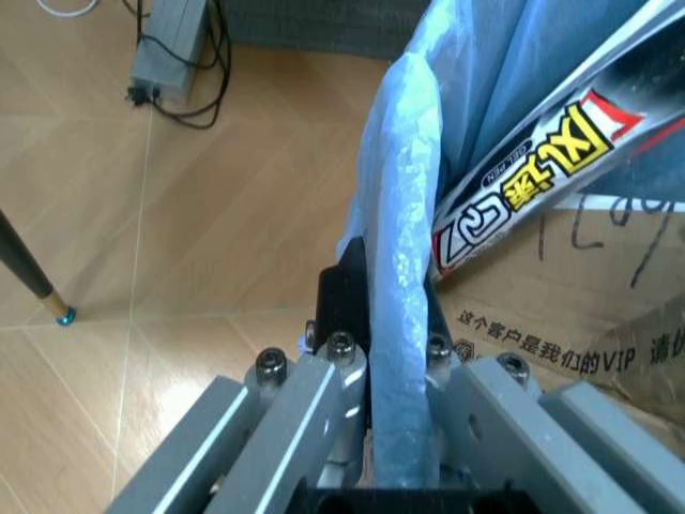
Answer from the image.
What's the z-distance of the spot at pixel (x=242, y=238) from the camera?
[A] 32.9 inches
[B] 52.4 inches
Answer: [A] 32.9 inches
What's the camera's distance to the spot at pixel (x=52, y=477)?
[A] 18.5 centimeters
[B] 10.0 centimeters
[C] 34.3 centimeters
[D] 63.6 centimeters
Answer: [D] 63.6 centimeters
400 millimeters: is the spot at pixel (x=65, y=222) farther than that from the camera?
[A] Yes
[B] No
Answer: [A] Yes
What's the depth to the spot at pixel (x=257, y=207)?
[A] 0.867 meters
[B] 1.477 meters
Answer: [A] 0.867 meters
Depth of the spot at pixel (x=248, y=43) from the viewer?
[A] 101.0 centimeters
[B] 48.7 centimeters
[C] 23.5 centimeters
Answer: [A] 101.0 centimeters
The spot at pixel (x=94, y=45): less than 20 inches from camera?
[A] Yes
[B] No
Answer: [B] No
